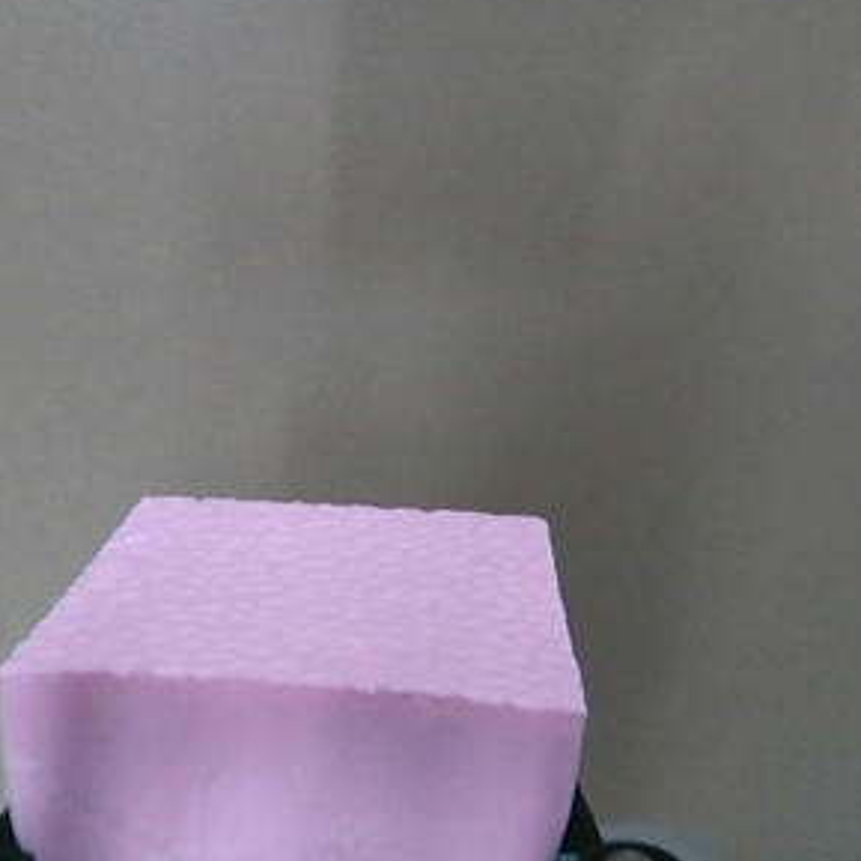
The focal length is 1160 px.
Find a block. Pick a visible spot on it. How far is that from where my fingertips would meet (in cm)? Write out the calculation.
Where the fingertips would meet: at (309, 761), depth ≈ 16.4 cm
Block: at (296, 722), depth ≈ 11.4 cm
Forward = object depth − fingertip depth = 11.4 − 16.4 = -5.0 cm
Right of the fingertips ≈ 0.2 cm
Down from the fingertips ≈ -2.2 cm
Total distance = √(forward² + right² + down²) = √((-5.0)² + 0.2² + (-2.2)²) = 5.5 cm
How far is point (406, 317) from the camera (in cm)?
29.2
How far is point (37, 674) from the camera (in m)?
0.114
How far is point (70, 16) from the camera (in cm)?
26.8
